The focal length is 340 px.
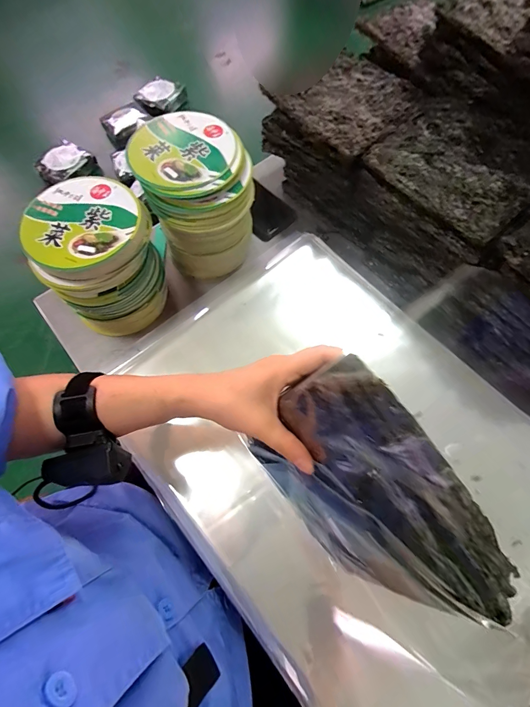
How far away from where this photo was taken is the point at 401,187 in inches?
17.23

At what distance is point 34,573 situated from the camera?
220 millimetres

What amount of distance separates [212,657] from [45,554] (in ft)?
0.690

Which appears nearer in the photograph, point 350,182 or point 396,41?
point 350,182

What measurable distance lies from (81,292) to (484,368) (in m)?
0.546

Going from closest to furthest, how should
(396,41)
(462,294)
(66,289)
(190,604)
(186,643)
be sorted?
(186,643) < (190,604) < (66,289) < (462,294) < (396,41)

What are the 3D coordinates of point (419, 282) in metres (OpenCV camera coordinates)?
(0.231, -0.107, 0.509)

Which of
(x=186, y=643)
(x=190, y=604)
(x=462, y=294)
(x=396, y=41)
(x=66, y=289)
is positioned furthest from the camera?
(x=396, y=41)

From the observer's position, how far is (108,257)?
37.6cm

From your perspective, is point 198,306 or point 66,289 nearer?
point 66,289

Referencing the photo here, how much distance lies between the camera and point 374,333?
52.1 cm

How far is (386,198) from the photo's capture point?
462 mm

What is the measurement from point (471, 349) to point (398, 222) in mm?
210

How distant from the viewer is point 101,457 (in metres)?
0.295

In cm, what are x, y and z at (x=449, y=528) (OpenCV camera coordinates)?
(12.3, 11.7, 22.8)

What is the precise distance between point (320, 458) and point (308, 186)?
0.476m

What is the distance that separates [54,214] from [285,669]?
56.4 centimetres

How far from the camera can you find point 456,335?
1.643ft

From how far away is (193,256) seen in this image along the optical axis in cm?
51.5

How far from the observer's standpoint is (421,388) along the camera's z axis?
0.472m

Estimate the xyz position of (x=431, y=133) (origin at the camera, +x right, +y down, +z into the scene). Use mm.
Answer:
(228, -301, 466)

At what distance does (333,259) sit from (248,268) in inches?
5.52
